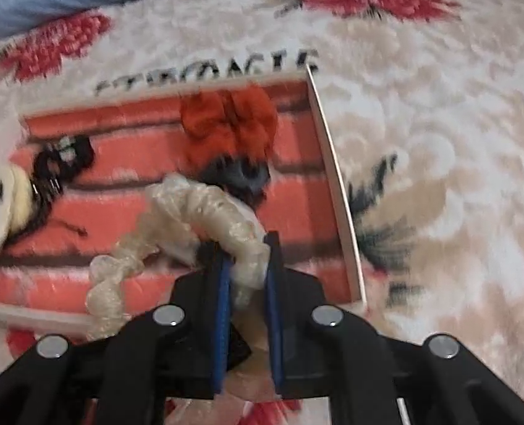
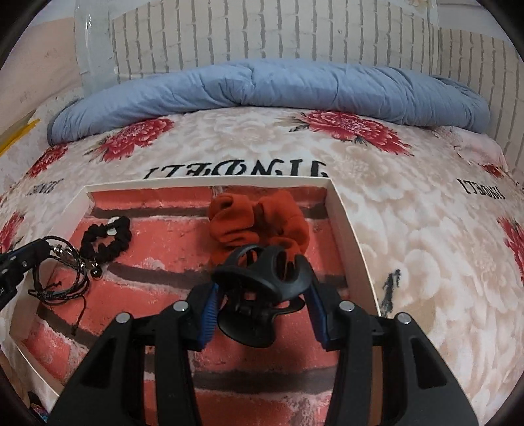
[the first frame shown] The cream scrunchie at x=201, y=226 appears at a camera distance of 13 cm.
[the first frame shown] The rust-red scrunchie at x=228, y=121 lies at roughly 30 cm from the camera.
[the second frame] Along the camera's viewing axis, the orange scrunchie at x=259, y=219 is 16 cm out.
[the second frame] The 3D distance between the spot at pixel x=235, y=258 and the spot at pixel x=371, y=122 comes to 57 cm.
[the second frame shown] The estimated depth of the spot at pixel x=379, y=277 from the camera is 15 cm.
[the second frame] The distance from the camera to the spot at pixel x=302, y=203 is 21 cm.
